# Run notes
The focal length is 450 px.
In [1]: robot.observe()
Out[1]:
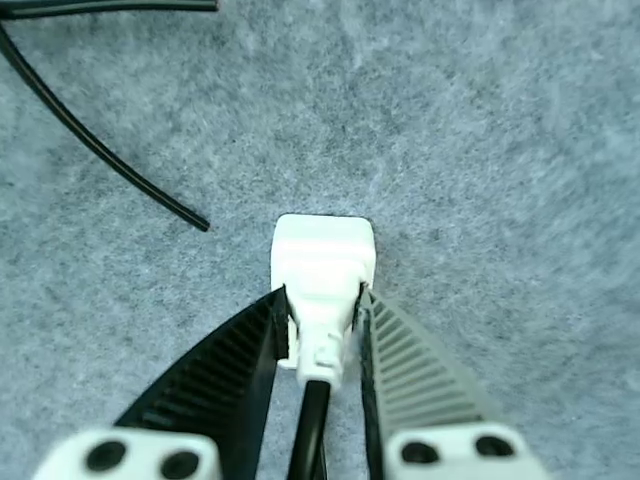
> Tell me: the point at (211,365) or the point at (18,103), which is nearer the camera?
The point at (211,365)
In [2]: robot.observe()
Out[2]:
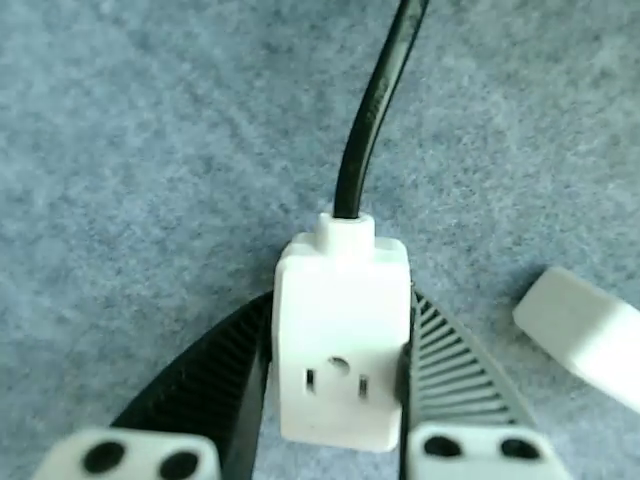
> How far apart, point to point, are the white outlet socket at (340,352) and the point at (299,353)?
0.9 centimetres
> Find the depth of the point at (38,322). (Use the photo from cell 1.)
20.1 centimetres
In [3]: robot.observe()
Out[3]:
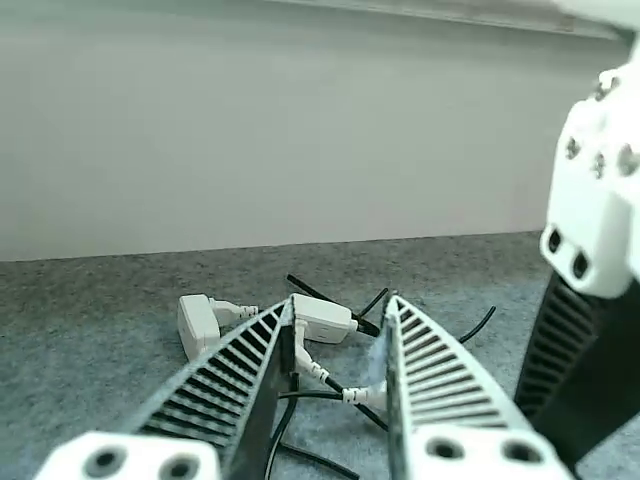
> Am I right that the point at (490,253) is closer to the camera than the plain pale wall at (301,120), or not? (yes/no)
No
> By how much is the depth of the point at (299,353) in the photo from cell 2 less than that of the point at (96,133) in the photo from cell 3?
31.9 centimetres
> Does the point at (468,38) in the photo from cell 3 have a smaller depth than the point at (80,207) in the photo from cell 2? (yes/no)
No
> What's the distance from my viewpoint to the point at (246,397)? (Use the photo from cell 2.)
9.3 centimetres
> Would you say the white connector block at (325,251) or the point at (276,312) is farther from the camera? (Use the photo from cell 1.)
The white connector block at (325,251)
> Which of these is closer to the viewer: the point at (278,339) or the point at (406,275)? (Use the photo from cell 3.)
The point at (278,339)
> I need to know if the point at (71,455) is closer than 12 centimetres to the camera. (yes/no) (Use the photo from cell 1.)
Yes
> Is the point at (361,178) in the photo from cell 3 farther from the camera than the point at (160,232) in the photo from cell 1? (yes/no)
Yes
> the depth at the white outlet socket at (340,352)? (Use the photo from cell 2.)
10.3 centimetres
